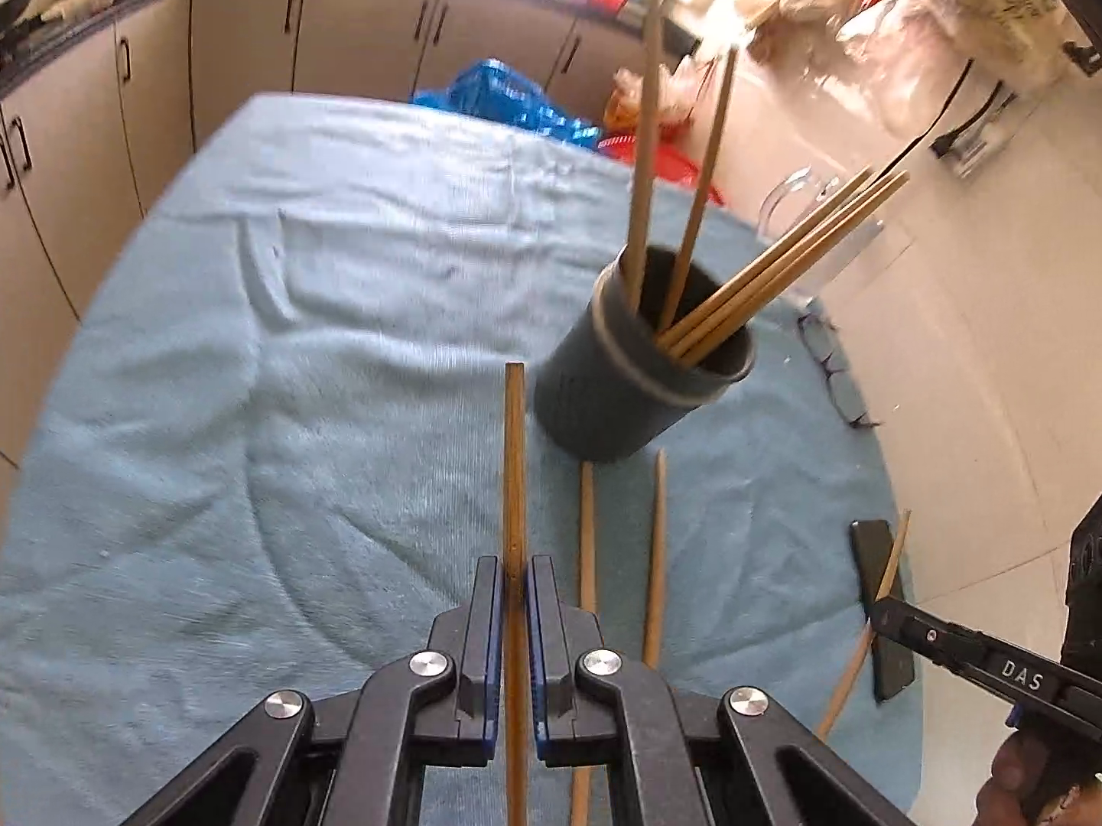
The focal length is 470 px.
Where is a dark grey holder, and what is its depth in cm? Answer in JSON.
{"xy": [609, 389], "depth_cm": 21.2}
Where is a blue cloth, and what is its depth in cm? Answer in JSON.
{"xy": [257, 492], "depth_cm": 19.7}
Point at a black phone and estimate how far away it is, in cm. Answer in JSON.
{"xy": [869, 538], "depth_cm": 32.2}
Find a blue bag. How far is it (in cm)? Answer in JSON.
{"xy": [490, 89], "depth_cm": 64.7}
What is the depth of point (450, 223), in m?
0.32
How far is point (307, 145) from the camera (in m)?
0.32
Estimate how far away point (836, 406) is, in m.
0.40
